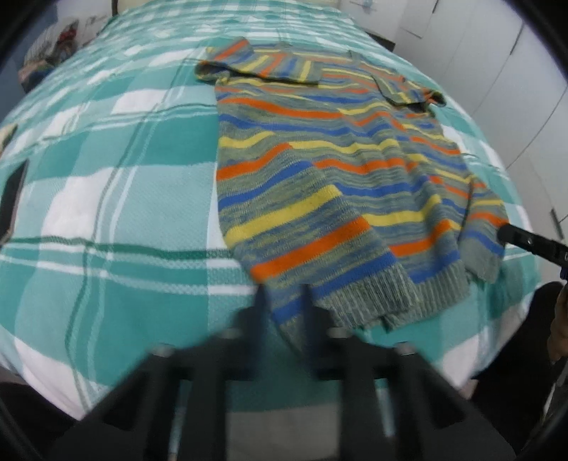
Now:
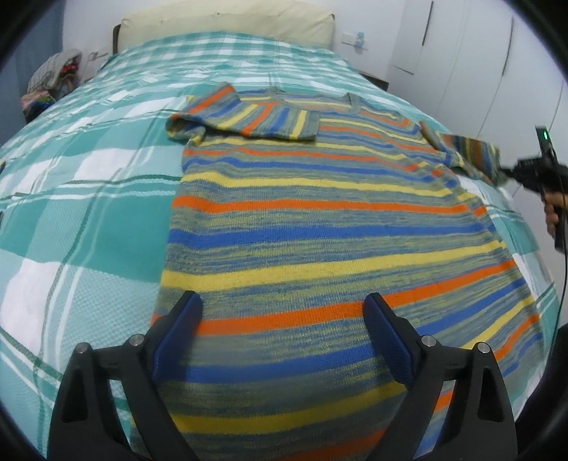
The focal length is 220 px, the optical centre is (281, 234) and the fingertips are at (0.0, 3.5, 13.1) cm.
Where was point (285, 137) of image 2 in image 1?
[294, 81]
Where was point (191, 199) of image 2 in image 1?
[230, 116]
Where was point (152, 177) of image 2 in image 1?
[191, 105]
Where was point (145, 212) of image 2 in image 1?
[189, 127]
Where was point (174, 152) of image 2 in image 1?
[204, 89]
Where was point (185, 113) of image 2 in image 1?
[212, 60]
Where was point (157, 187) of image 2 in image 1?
[197, 110]
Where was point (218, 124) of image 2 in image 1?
[240, 69]
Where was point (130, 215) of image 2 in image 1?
[177, 130]
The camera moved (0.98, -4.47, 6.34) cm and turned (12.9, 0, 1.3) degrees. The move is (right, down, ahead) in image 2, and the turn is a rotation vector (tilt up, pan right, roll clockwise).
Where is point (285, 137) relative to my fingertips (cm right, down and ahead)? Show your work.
Match in image 1: (294, 81)
Lens distortion: too large to triangulate
Estimated depth ≈ 23.1 cm
Right of the camera ≈ 0.5 cm
Down from the camera ≈ -10.9 cm
Offset = (right, down, depth) - fingertips = (0.5, -10.9, 23.1) - (0.0, 3.5, 13.1) = (0.5, -14.4, 10.0) cm
Between the fingers? no
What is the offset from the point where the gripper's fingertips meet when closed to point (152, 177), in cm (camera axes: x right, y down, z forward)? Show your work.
Match in image 1: (191, 105)
Lens distortion: large, but it mostly cancels out here
Corrected for the turn = (191, 105) rotated by (-12.9, 0, -1.3) degrees = (197, 166)
Disparity in x = 197 - 152 = 45 px
Pixels from centre = 197 - 281 = -84 px
Depth = (focal length × move right - pixels from centre × move ahead) / disparity = (220 × 0.98 - (-84) × 6.34) / 45 = (215.6 - (-532.56)) / 45 = 748.16 / 45 = 16.6 cm
Right of the camera ≈ -11.4 cm
Down from the camera ≈ -5.1 cm
Offset = (right, down, depth) - fingertips = (-11.4, -5.1, 16.6) - (0.0, 3.5, 13.1) = (-11.4, -8.6, 3.5) cm
Between the fingers? no
